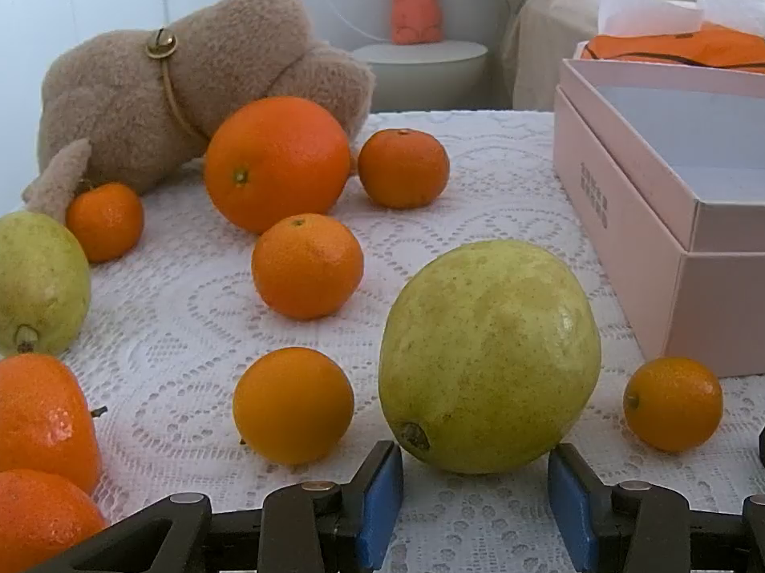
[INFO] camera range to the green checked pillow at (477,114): not in this picture
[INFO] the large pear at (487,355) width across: 56 millimeters
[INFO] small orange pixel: (672,405)
